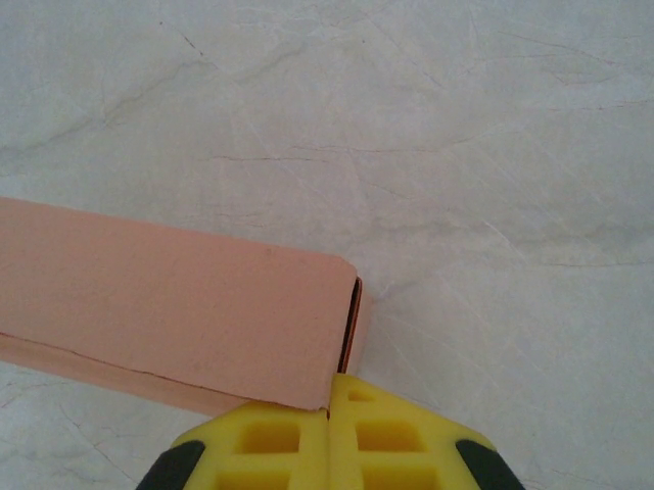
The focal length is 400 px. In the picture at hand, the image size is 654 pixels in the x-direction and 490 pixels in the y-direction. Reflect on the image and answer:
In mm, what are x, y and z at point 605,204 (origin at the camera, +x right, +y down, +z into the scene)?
(131, -19, 184)

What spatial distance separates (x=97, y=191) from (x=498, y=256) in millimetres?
221

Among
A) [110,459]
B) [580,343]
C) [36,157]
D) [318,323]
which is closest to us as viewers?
[318,323]

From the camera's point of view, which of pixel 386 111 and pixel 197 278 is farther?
pixel 386 111

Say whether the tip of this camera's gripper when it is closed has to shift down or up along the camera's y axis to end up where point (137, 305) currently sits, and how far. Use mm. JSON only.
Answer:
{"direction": "up", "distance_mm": 20}

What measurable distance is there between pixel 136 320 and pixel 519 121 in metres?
0.19

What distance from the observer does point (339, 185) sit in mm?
207

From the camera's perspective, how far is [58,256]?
11.0 cm

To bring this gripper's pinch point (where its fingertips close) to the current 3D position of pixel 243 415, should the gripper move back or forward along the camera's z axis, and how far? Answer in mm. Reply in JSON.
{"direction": "back", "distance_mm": 21}

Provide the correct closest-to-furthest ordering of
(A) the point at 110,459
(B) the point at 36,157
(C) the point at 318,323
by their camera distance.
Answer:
(C) the point at 318,323, (A) the point at 110,459, (B) the point at 36,157

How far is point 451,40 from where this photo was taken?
20.7cm

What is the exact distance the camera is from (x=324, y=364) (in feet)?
0.28

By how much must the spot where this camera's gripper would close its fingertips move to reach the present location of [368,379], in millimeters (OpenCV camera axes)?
(21, 28, 99)

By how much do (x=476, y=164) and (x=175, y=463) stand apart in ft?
0.60

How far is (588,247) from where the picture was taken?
183mm

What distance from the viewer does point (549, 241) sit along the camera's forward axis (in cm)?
18.6

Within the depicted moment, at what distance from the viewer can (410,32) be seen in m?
0.21

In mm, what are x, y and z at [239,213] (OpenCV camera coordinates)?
(-44, -17, 215)

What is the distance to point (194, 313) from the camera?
98 mm

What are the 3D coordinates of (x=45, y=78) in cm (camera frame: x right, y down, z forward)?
(-17.3, -10.6, 24.9)

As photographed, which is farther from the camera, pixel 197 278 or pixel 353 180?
pixel 353 180

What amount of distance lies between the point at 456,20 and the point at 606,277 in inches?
5.79

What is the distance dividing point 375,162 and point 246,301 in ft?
0.43

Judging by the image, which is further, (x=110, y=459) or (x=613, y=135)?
(x=110, y=459)

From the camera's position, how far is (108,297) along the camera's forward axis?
0.337 ft

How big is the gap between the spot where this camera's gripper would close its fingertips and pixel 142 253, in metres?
0.06

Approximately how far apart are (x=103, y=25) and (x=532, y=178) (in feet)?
0.87
